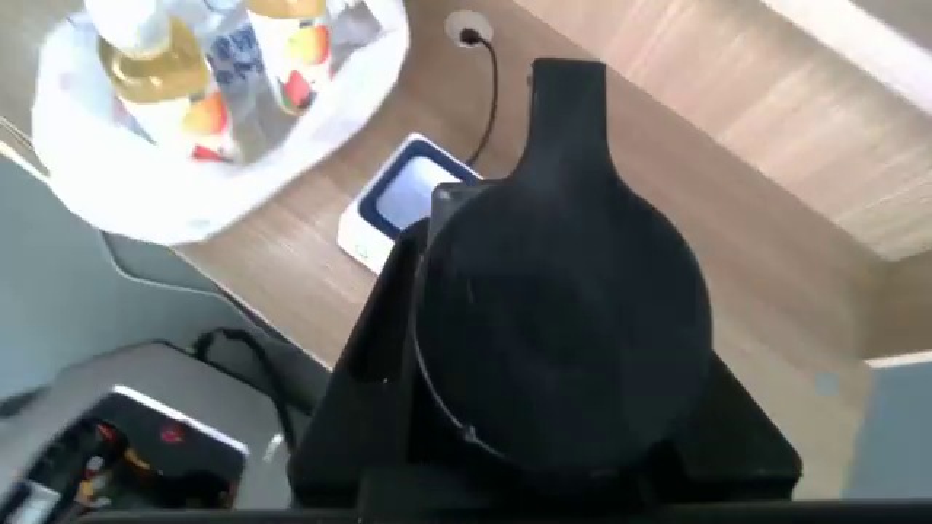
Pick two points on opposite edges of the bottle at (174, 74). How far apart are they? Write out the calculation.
Actual size ≈ 6.2 cm
Endpoints: (122, 101), (204, 60)
Size in the image = sqrt((204 - 122)^2 + (101 - 60)^2) = 92 px
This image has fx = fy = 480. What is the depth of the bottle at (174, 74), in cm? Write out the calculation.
Distance from the camera = focal length * actual size / size in the image = 480 * 6.2 / 92 = 32.3 cm
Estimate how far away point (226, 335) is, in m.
1.02
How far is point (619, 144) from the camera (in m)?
0.53
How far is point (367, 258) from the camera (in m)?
0.43
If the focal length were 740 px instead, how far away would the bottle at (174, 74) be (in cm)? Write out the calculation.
Distance from the camera = focal length * actual size / size in the image = 740 * 6.2 / 92 = 49.9 cm
